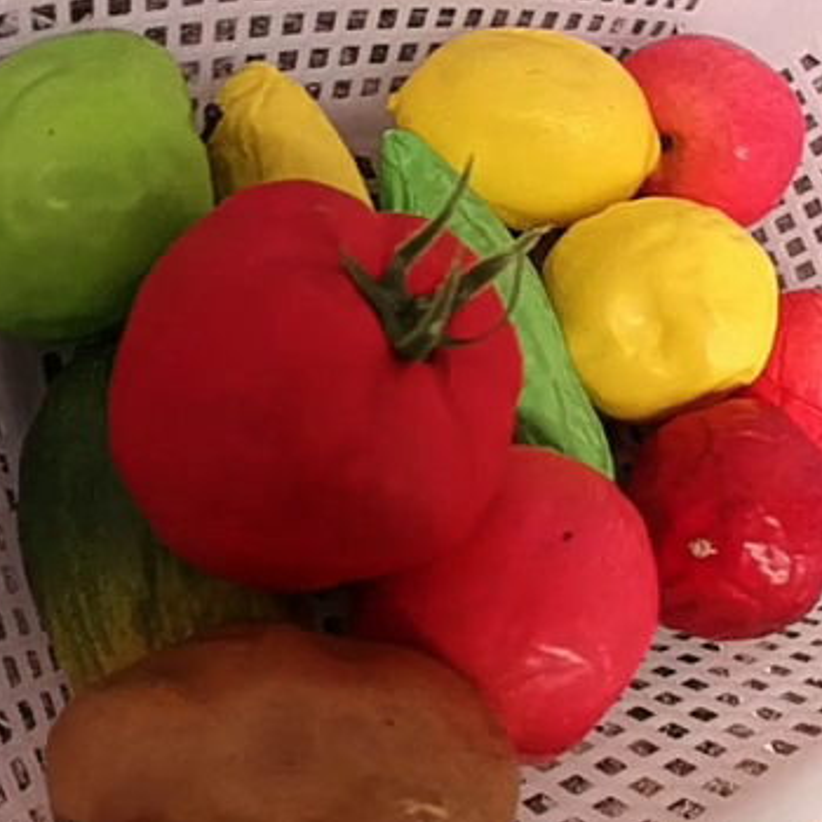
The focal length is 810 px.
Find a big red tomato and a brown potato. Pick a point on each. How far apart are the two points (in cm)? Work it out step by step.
Big red tomato: pixel (306, 381), depth ≈ 11.9 cm
Brown potato: pixel (283, 804), depth ≈ 10.9 cm
Offset in the image plane ≈ 6.1 cm
Depth offset = 11.9 - 10.9 = 1.0 cm
Total distance = √(offset in the image plane² + depth offset²) = √(6.1² + 1.0²) = 6.2 cm
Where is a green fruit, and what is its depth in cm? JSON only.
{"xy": [57, 182], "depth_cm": 15.7}
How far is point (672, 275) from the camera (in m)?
0.209
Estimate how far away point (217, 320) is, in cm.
12.2
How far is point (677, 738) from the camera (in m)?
0.181
